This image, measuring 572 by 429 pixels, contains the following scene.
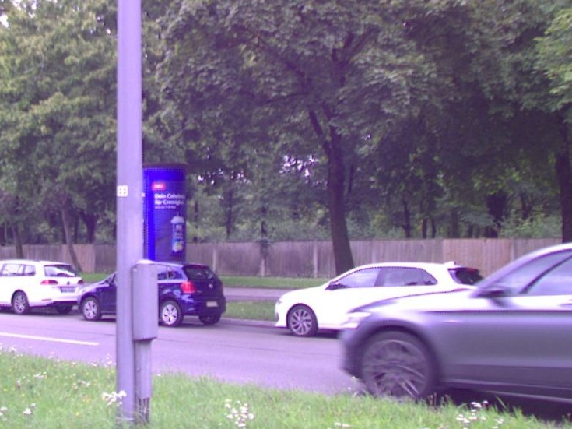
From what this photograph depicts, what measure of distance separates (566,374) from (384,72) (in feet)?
28.6

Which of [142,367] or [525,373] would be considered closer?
[525,373]

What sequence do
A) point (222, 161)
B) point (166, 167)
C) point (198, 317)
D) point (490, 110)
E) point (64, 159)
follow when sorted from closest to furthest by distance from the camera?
point (198, 317) < point (490, 110) < point (166, 167) < point (64, 159) < point (222, 161)

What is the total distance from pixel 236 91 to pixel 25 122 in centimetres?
1171

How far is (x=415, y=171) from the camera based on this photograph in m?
25.8

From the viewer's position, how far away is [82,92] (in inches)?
1020

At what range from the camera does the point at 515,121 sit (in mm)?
20991

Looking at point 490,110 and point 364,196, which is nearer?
point 490,110

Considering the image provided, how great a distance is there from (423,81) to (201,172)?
2003cm

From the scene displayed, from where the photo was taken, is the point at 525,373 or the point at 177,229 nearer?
the point at 525,373

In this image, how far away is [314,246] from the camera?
39449 mm

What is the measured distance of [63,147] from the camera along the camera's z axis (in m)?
26.2

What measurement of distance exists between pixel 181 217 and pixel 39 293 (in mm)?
4572

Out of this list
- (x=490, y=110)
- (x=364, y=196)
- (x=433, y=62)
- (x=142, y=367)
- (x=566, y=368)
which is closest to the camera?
(x=566, y=368)

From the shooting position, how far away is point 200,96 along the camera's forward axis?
1675 cm

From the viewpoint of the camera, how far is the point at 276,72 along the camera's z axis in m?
15.3

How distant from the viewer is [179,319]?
16861mm

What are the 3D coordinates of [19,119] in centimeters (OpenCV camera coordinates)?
(-878, -307, 2476)

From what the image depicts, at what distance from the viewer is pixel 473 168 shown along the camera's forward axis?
2389 centimetres

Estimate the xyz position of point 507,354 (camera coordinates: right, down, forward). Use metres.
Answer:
(1.92, 1.22, 7.28)

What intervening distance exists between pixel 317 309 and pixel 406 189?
11.2m

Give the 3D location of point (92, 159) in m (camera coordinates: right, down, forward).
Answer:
(-6.59, -1.84, 25.76)

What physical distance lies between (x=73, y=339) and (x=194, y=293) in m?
3.97
